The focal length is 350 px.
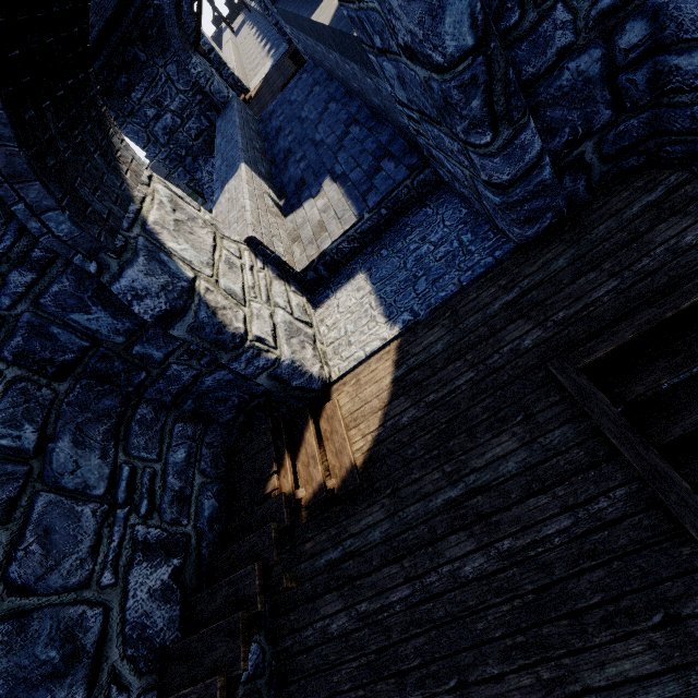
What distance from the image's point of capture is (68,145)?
2867mm

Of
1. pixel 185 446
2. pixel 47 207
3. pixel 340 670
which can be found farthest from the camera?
pixel 185 446

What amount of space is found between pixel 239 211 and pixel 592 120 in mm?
4982

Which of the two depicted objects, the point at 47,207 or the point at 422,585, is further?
the point at 422,585

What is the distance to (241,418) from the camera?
194 inches

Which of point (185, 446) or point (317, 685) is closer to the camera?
point (317, 685)

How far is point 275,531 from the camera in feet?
10.8

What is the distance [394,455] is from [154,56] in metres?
13.7

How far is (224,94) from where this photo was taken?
11.7 m

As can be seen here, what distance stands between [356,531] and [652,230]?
4.06 m

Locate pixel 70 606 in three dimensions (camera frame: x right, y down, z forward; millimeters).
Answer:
(-2111, 1954, 2645)

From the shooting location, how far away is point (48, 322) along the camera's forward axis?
326cm

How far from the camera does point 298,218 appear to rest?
6.85m

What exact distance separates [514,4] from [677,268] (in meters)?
2.41

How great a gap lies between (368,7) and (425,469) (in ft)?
13.7

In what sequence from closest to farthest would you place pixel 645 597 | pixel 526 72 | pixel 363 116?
pixel 645 597 → pixel 526 72 → pixel 363 116

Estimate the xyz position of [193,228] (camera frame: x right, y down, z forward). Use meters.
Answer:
(-1.90, -1.47, 4.26)

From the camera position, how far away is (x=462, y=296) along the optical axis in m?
4.18

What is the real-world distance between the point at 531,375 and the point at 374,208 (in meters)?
3.50

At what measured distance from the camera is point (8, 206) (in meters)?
2.56

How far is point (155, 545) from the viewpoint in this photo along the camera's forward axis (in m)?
3.36

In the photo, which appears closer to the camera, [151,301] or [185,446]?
[151,301]

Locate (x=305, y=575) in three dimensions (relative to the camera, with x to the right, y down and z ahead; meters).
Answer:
(-0.47, 2.48, 3.83)
